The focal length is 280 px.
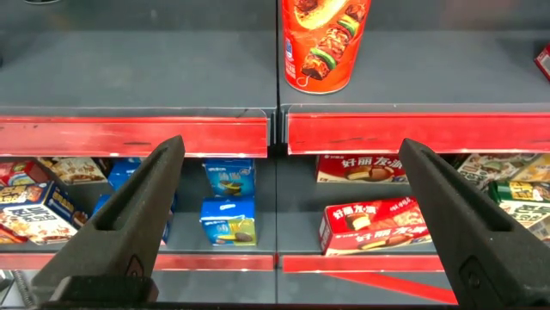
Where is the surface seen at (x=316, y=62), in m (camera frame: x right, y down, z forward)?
(0.043, -0.092, 0.285)

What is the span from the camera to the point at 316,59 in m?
0.282

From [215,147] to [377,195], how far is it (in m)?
0.462

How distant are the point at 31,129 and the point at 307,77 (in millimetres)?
280

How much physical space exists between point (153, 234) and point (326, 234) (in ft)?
1.599

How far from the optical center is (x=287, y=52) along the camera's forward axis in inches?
11.38

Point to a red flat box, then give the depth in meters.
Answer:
(373, 225), 0.501 meters

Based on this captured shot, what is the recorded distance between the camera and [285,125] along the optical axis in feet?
1.012

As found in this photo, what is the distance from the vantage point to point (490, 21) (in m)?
0.399

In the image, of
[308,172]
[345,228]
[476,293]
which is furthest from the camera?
[308,172]

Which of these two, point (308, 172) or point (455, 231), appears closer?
point (455, 231)

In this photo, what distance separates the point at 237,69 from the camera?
332 mm

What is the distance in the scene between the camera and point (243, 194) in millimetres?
610

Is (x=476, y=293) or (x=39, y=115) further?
(x=39, y=115)

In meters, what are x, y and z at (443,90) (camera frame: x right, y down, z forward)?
(0.192, -0.071, 0.319)

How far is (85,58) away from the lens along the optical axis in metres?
0.333

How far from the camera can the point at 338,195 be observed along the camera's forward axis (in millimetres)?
646

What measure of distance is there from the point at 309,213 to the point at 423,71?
0.379 meters
